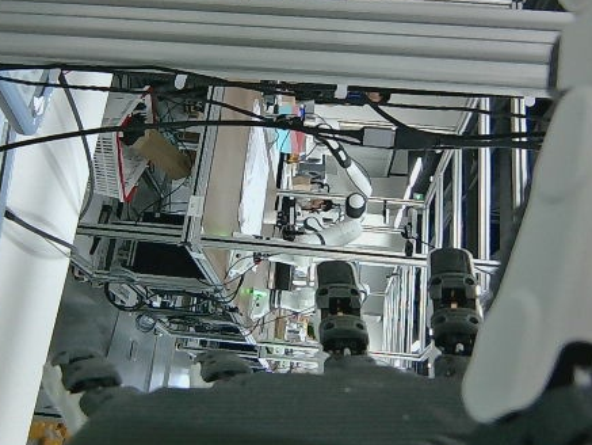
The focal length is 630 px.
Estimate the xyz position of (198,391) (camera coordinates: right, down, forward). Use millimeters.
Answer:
(-16, 28, 104)

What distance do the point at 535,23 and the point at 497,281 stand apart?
1.413ft

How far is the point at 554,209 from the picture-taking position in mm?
83

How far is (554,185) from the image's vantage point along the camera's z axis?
8.5 cm

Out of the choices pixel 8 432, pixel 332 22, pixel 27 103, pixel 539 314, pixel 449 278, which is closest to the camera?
pixel 539 314

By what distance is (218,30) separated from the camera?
48.1 cm

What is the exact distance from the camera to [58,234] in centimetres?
111.0

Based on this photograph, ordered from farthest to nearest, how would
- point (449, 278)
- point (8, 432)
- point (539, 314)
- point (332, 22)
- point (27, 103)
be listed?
point (8, 432) → point (27, 103) → point (332, 22) → point (449, 278) → point (539, 314)

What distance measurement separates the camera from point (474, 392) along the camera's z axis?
0.287ft

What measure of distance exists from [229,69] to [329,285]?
0.968ft

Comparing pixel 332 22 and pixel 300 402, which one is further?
pixel 332 22

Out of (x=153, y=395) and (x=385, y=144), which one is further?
(x=385, y=144)

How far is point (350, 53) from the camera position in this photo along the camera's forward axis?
18.79 inches

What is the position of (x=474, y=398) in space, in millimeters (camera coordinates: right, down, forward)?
(24, 24, 87)

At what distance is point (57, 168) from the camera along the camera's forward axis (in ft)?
3.552

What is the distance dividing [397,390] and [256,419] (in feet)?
0.078

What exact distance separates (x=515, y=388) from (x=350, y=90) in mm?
478

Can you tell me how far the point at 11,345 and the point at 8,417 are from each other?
0.114 m

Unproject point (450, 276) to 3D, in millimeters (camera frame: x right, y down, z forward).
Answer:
(57, 20, 235)

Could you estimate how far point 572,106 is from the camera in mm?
86

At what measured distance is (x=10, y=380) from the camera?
97.2cm

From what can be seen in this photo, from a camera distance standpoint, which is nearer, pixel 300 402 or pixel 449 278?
pixel 300 402

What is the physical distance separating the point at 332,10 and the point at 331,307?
31.9 centimetres
